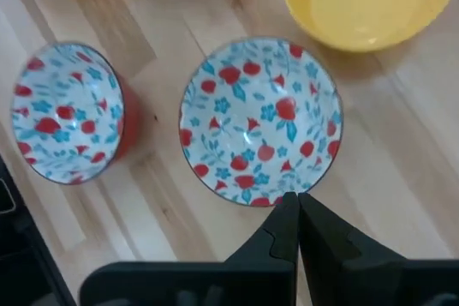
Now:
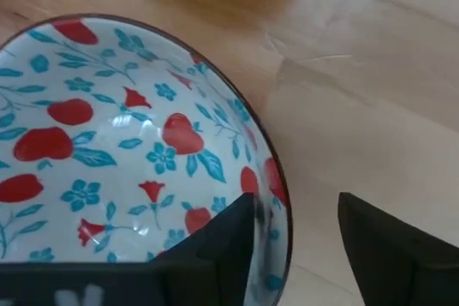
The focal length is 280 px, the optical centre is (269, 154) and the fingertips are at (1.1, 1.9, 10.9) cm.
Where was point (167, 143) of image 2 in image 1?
[276, 107]
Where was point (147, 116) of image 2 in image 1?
[277, 90]
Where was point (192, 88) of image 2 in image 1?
[313, 94]
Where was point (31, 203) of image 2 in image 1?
[205, 95]
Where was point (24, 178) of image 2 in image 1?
[212, 83]
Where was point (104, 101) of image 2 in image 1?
[266, 72]
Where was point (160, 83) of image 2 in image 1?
[298, 82]
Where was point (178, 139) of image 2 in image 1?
[283, 109]
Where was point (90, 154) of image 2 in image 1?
[239, 90]
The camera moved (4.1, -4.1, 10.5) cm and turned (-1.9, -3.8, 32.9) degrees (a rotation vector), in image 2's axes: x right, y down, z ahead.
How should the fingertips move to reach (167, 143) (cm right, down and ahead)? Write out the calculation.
In image 1: (276, 107)
Lens distortion: small
Without the rotation = (276, 107) rotated by (1.9, 3.8, -32.9) degrees = (264, 96)
Parallax in x = 264 - 167 = 97 px
Pixels from centre = 264 - 269 = -5 px
Depth = (focal length * move right - pixels from centre * move ahead) / parallax = (280 * 4.1 - (-5) * 10.5) / 97 = (1148 - (-52.5)) / 97 = 1200.5 / 97 = 12.4 cm
Right of the camera = (x - centre x) * depth / focal length = (167 - 269) * 12.4 / 280 = -4.5 cm
Down from the camera = (y - centre y) * depth / focal length = (143 - 154) * 12.4 / 280 = -0.5 cm
From the fingertips = (right, down, depth) - fingertips = (-4.5, -0.5, 12.4) - (1.1, 1.9, 10.9) = (-5.6, -2.4, 1.5) cm
Between the fingers? no
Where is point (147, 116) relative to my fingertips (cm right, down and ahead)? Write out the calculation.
In image 1: (277, 90)
Lens distortion: small
Without the rotation = (277, 90) rotated by (1.9, 3.8, -32.9) degrees = (256, 81)
Parallax in x = 256 - 147 = 109 px
Pixels from centre = 256 - 269 = -13 px
Depth = (focal length * move right - pixels from centre * move ahead) / parallax = (280 * 4.1 - (-13) * 10.5) / 109 = (1148 - (-136.5)) / 109 = 1284.5 / 109 = 11.8 cm
Right of the camera = (x - centre x) * depth / focal length = (147 - 269) * 11.8 / 280 = -5.1 cm
Down from the camera = (y - centre y) * depth / focal length = (116 - 154) * 11.8 / 280 = -1.6 cm
From the fingertips = (right, down, depth) - fingertips = (-5.1, -1.6, 11.8) - (1.1, 1.9, 10.9) = (-6.2, -3.5, 0.9) cm
Between the fingers? no
